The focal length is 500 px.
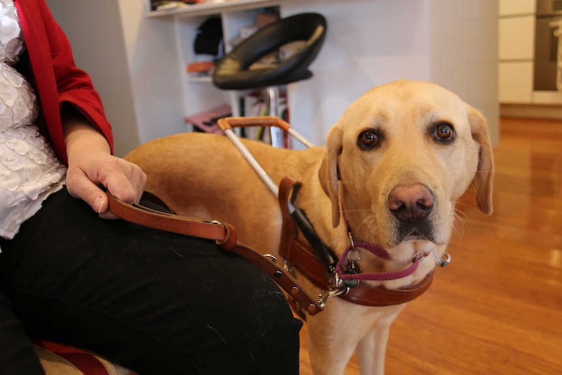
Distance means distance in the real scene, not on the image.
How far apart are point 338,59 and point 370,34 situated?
25 centimetres

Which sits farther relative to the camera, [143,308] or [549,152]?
[549,152]

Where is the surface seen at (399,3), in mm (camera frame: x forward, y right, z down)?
(2510, 599, -926)

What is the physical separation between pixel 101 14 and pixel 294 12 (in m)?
1.42

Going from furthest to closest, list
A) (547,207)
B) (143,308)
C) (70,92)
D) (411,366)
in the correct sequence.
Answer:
(547,207), (411,366), (70,92), (143,308)

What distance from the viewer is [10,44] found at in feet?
3.02

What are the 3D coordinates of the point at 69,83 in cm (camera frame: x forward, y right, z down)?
(109, -46, -23)

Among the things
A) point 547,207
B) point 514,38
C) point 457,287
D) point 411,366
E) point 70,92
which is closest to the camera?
point 70,92

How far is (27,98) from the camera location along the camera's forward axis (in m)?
0.94

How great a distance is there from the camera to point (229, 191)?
4.49 feet

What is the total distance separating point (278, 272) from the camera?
2.91 ft

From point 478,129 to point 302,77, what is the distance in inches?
60.8

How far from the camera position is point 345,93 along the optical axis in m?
2.87

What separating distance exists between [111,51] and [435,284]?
270 cm

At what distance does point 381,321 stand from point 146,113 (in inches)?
112

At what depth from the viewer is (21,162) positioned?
0.87 m

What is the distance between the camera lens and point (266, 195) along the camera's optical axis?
51.7 inches

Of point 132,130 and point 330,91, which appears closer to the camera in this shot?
point 330,91

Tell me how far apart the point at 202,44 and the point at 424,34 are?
68.4 inches

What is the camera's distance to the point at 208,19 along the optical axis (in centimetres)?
366

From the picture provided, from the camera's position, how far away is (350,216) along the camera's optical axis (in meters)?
1.09

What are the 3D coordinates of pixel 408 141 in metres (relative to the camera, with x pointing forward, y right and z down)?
(0.97, 0.25, -0.09)

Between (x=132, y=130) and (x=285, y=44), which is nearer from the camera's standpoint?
(x=285, y=44)
